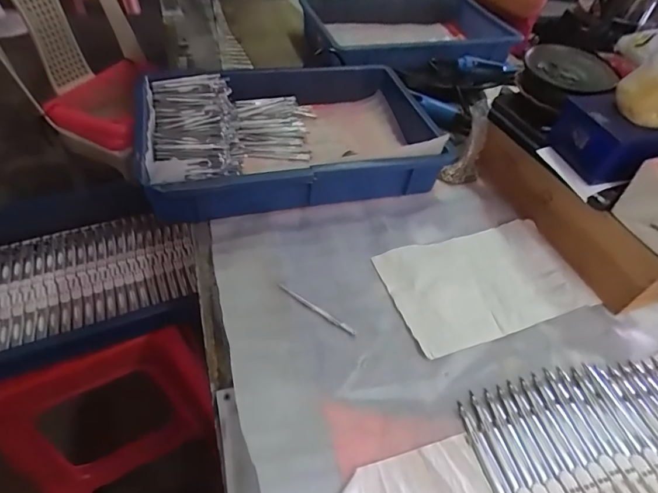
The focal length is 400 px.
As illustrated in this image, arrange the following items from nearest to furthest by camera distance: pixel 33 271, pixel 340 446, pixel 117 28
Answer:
1. pixel 340 446
2. pixel 33 271
3. pixel 117 28

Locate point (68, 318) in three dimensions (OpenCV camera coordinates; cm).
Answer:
(-40.5, 11.1, 62.8)

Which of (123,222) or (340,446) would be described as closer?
(340,446)

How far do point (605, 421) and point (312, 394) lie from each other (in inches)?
11.78

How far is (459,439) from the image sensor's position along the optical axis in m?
0.386

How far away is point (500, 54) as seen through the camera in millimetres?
915

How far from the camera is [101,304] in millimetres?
644

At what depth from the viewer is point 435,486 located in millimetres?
358

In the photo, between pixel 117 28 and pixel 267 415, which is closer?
pixel 267 415

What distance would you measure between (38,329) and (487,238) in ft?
2.203

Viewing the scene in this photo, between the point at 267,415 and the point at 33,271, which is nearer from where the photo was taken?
the point at 267,415

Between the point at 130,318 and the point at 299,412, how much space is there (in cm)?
30.4

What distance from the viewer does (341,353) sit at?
17.13 inches

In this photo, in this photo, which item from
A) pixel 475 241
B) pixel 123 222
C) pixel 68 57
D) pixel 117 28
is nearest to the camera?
pixel 475 241

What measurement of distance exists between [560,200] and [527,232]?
2.41 inches

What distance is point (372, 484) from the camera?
35.1 centimetres

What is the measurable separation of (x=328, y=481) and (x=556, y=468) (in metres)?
0.216

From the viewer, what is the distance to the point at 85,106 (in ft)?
3.888

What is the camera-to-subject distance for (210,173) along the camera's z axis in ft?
1.697

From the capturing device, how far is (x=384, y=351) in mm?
444

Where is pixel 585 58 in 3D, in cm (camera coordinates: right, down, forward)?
(36.3, -26.6, 57.2)

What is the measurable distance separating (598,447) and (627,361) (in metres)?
0.126

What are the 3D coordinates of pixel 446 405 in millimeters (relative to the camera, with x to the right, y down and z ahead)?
(118, 160, 408)
